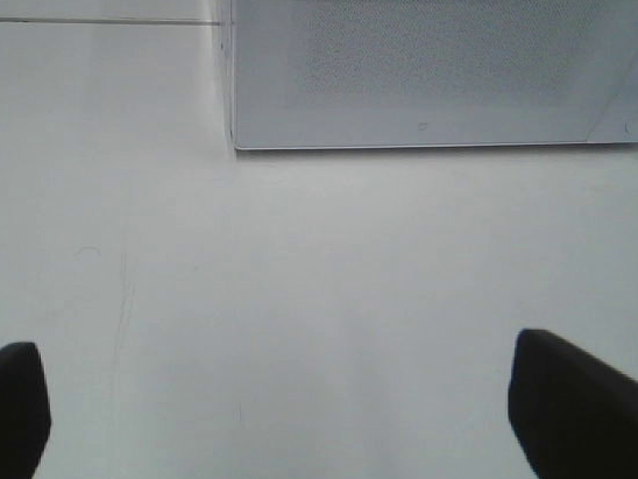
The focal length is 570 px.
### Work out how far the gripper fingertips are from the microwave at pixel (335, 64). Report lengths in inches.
15.8

